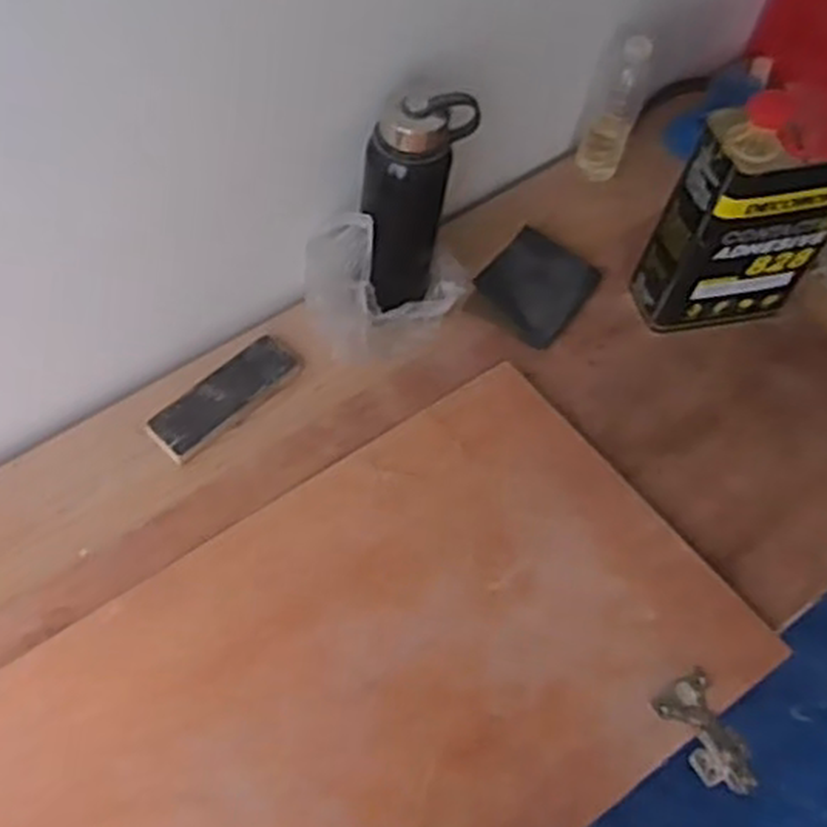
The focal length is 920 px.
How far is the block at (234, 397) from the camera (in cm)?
100.2
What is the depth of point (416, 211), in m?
0.93
